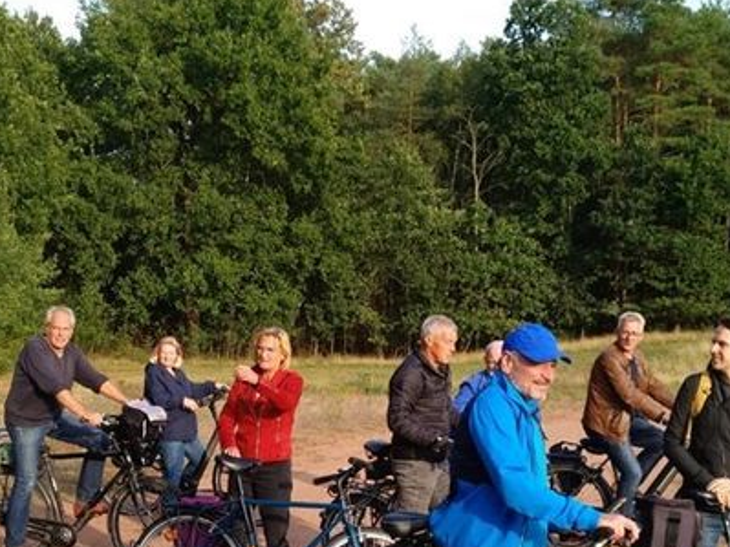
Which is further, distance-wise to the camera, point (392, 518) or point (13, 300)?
point (13, 300)

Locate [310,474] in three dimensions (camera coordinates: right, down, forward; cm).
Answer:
(-60, 218, 1120)

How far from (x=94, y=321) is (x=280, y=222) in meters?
8.10

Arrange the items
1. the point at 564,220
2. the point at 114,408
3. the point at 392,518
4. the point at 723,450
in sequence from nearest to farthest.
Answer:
the point at 392,518 → the point at 723,450 → the point at 114,408 → the point at 564,220

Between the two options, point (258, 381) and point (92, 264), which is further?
point (92, 264)

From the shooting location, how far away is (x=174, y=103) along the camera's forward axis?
39679 mm

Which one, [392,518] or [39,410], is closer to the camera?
[392,518]

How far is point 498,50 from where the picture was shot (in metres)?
53.7

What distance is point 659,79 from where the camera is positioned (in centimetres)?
5426

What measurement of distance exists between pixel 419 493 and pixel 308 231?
34.6 metres

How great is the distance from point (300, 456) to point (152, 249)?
2752cm

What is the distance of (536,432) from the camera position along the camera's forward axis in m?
3.87

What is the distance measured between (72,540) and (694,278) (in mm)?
46659

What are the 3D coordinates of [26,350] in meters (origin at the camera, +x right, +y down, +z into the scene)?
(-2.40, 0.54, 7.20)

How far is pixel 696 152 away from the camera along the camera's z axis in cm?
5061

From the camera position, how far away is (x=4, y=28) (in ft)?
112

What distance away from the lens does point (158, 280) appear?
128ft

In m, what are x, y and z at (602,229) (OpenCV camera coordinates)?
(11.35, -2.05, 51.85)

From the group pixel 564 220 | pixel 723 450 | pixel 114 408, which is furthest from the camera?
pixel 564 220

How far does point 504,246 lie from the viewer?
47898mm

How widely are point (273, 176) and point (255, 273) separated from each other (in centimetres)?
414

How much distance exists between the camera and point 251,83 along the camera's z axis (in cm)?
3908

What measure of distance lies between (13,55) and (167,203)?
807 cm
